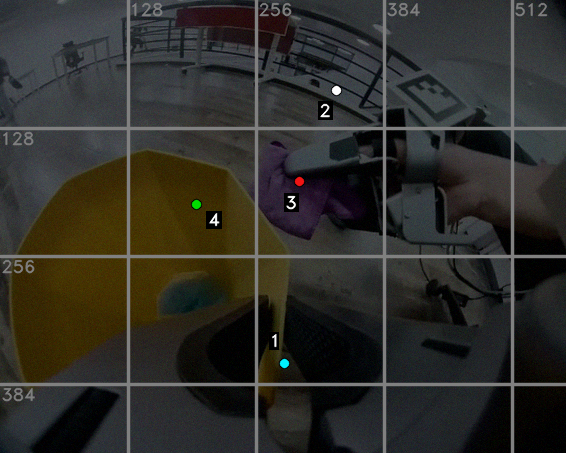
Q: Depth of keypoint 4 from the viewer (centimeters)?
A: 16.4 centimetres
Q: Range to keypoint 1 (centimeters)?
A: 28.9 centimetres
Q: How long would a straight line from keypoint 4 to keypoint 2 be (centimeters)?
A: 258.6 centimetres
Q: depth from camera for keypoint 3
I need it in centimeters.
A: 16.4 centimetres
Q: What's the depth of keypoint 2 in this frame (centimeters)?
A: 173.8 centimetres
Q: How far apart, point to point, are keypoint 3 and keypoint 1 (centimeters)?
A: 37.2 centimetres
